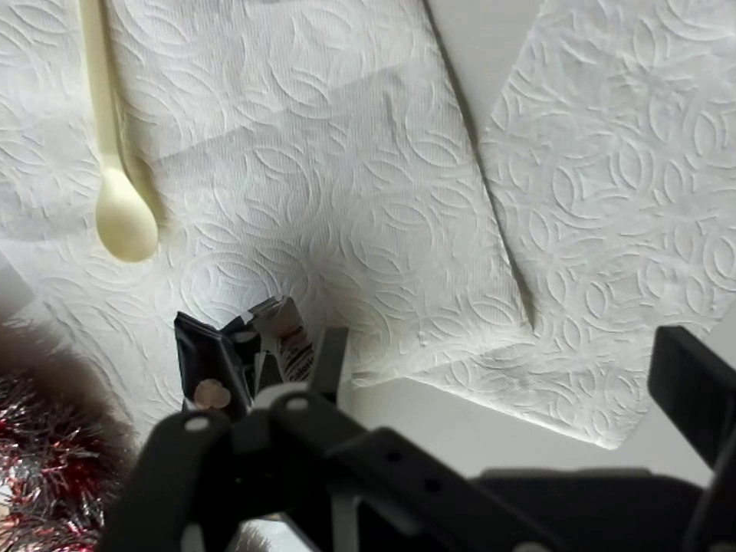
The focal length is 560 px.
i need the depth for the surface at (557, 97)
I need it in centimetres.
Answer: 28.4 cm
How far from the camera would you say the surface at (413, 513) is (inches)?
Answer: 3.1 in
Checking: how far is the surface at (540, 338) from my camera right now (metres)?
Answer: 0.344 m
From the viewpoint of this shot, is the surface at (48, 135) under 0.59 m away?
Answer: yes
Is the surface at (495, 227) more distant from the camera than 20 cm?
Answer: yes
